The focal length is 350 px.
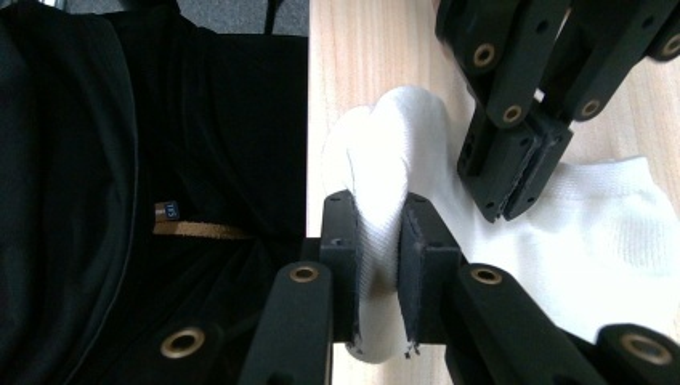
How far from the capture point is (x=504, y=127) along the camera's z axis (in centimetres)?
10.0

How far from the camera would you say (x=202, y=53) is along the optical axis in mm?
285

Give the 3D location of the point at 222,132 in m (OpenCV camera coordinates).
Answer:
(-0.091, -0.047, 0.270)

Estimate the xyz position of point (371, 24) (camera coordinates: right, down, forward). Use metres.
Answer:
(0.016, -0.086, 0.178)

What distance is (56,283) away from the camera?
0.20 meters

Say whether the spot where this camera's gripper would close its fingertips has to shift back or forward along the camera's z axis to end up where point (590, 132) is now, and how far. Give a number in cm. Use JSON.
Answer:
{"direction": "forward", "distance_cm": 4.5}

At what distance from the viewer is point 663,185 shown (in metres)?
0.15

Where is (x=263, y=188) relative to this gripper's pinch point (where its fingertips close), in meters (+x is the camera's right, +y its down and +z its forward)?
(-0.069, -0.010, 0.164)

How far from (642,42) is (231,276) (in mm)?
258

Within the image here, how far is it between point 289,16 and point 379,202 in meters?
1.00

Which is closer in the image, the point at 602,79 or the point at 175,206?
the point at 602,79

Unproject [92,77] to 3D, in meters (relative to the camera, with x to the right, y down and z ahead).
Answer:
(-0.173, -0.080, 0.242)

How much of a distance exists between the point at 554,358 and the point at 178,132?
0.894 feet

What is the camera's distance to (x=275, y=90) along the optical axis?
0.938ft

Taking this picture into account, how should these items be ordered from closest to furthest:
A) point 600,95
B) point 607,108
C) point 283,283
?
point 283,283 → point 600,95 → point 607,108

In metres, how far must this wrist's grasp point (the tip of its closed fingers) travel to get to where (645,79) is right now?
0.15

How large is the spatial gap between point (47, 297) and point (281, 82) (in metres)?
0.21

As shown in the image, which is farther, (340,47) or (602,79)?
(340,47)

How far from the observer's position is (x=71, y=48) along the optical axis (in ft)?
0.81

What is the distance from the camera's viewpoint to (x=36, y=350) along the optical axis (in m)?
0.20

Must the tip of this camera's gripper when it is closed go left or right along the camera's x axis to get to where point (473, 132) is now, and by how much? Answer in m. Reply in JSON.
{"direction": "right", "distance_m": 0.036}

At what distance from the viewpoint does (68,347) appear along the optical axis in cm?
20.4

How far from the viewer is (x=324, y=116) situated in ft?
0.55

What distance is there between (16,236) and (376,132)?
0.705ft

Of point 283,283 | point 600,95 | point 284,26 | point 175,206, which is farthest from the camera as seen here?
point 284,26

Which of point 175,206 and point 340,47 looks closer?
point 340,47

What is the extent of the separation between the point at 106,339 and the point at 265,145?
168 millimetres
